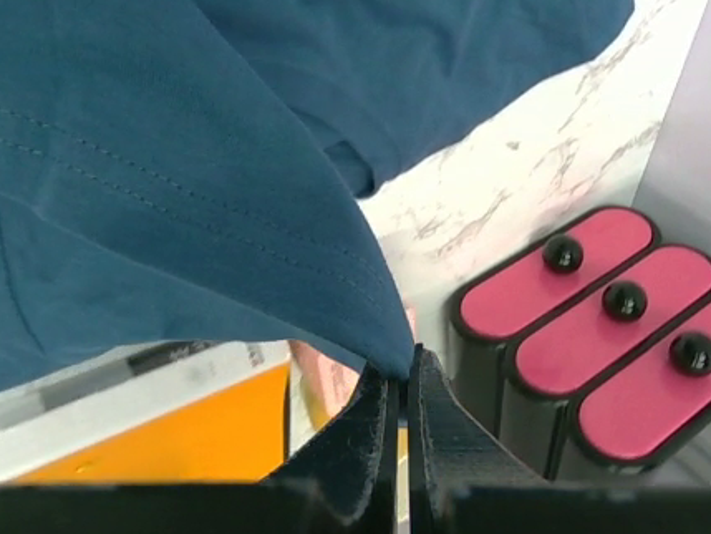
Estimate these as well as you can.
depth of the point at [600, 87] relative to the point at [615, 445], how much more
I need it in inches. Answer: 2.4
Depth of the point at [398, 407] from the viewer? I need it in inches. Answer: 4.3
Can you tell how far the point at [554, 15] is from the camera? I need it in inches. Answer: 13.7
Estimate how far from the lens the point at [241, 455] is. I need it in inches. Answer: 16.1
Range to the point at [83, 73]? I need it in inches. Answer: 7.5
Depth to the point at [493, 473], please. I need it in inches. Answer: 3.0
Estimate how far the point at [398, 407] lies from the point at [554, 15] in the physical scene. I need it in inches. Answer: 12.0
